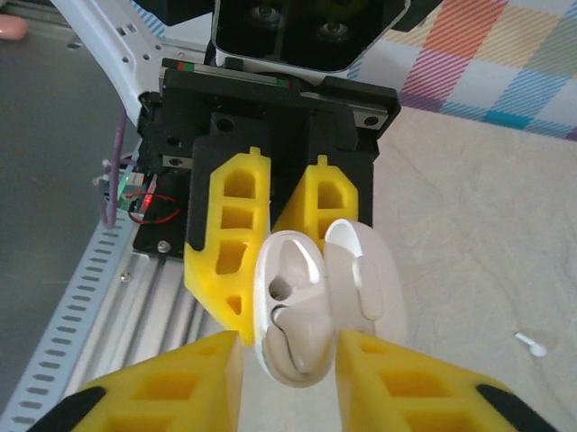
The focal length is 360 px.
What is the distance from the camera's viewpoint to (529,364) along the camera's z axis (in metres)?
0.387

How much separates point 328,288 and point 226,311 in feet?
0.106

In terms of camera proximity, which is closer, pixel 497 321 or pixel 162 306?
pixel 162 306

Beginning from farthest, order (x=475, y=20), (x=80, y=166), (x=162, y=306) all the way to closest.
(x=475, y=20), (x=80, y=166), (x=162, y=306)

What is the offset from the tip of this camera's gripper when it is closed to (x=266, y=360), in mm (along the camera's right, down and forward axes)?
(-6, 5, 6)

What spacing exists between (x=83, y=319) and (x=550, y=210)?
2.063ft

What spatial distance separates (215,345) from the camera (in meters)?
0.082

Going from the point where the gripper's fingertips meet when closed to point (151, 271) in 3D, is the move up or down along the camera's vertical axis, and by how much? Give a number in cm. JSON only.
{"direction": "down", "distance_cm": 2.4}

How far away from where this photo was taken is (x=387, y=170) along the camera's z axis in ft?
1.704

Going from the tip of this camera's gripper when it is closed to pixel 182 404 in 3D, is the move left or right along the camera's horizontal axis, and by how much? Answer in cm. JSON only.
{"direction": "left", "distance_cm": 1.9}

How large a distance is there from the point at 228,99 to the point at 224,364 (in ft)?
0.283

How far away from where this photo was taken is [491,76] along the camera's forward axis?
607 millimetres

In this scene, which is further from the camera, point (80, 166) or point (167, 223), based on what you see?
point (80, 166)

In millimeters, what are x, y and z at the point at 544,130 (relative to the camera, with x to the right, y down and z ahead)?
(512, -170, 691)

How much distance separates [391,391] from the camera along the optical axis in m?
0.067

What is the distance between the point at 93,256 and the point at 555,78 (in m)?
0.759

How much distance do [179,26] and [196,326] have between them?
0.505 m

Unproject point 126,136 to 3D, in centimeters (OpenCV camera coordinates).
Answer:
(-21.8, -11.2, 48.8)

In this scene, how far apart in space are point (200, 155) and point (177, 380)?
0.068 meters

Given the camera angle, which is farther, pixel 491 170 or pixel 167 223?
pixel 491 170

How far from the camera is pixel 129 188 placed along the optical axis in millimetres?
402

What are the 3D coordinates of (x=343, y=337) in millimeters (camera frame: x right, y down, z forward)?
(15, 30, 88)

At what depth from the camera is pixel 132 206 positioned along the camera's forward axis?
41.6cm

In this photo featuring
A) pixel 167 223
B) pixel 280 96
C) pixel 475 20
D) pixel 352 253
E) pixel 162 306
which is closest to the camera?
pixel 352 253

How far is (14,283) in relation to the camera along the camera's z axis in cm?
36.0

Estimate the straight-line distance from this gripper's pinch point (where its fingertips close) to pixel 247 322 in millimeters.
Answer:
22

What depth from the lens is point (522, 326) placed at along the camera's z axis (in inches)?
16.20
